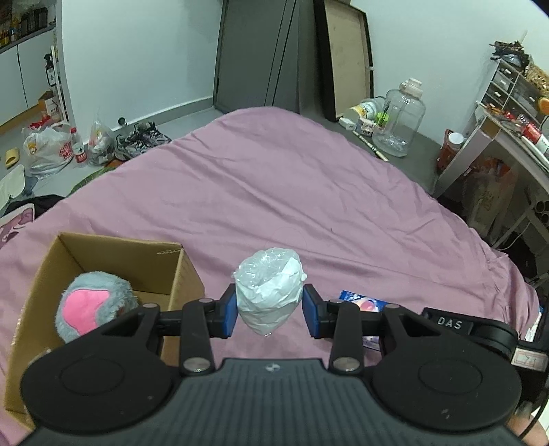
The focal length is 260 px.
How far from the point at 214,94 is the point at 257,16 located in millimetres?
612

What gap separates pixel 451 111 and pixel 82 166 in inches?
62.25

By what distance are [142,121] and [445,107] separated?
55.09 inches

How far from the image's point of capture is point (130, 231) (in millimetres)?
297

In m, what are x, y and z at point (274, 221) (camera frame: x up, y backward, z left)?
(0.011, -0.347, -0.003)

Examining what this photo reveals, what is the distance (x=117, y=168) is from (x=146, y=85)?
3.284ft

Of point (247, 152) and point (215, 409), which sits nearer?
point (215, 409)

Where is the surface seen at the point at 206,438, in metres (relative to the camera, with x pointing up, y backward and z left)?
(-0.040, -0.036, 0.013)

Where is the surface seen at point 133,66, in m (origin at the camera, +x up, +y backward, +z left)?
(0.789, -0.916, 0.671)

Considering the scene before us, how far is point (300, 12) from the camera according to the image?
0.482 metres

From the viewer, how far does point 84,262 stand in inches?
8.67

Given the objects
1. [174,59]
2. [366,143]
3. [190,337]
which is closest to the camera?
[190,337]

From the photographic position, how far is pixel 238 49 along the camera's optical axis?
44.61 inches

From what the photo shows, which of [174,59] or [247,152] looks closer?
[247,152]

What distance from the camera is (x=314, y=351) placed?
0.238 metres

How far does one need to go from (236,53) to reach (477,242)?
1.396 metres

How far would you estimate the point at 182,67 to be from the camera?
1131 millimetres

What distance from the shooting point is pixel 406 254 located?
1.138ft

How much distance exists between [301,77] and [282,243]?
508 millimetres

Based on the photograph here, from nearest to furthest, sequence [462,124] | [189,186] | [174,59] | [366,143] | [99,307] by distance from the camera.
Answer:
[99,307]
[189,186]
[366,143]
[462,124]
[174,59]

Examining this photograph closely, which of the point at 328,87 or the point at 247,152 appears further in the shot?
the point at 328,87

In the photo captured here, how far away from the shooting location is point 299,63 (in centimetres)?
56.7

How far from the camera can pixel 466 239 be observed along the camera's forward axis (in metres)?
0.375
